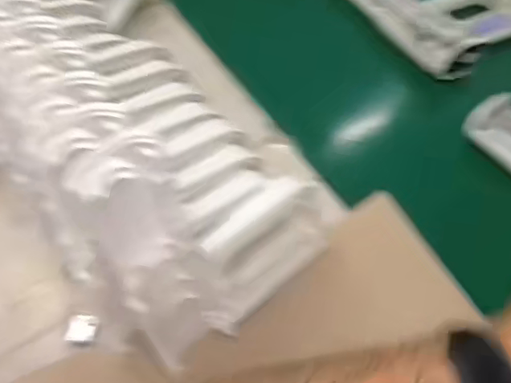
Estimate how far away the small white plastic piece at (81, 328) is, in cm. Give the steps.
Endpoints: (65, 330), (98, 330)
True span ≈ 2.7 cm
Span in pixels = 98 - 65 = 33 px
Focal length ≈ 580 px
Distance from the camera = focal length · true span / span in pixels = 580 · 2.7 / 33 = 47.5 cm
